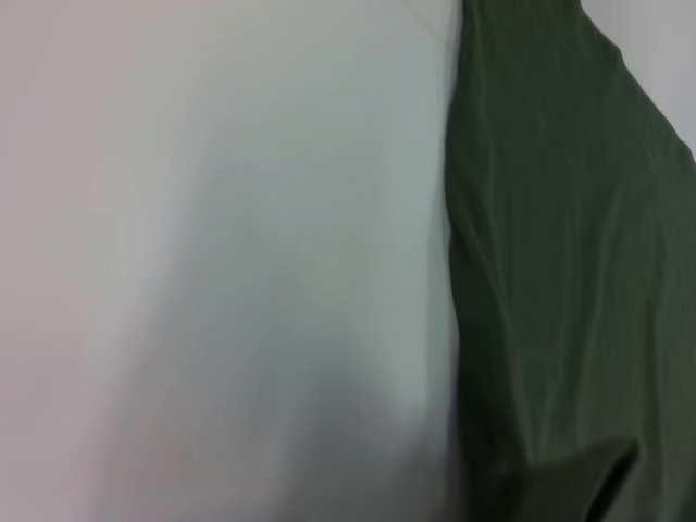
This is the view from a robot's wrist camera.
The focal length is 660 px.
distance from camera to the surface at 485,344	0.323 m
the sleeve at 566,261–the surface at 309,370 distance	0.227 m
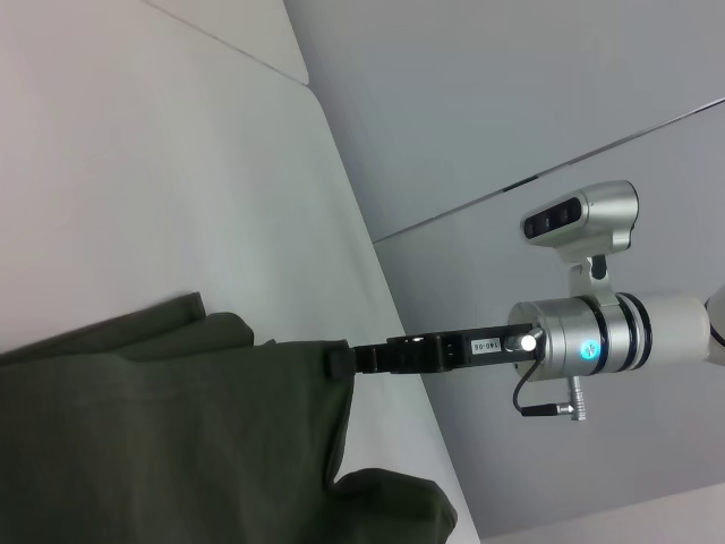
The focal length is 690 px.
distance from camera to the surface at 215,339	0.425 m
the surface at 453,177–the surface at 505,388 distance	0.253 m
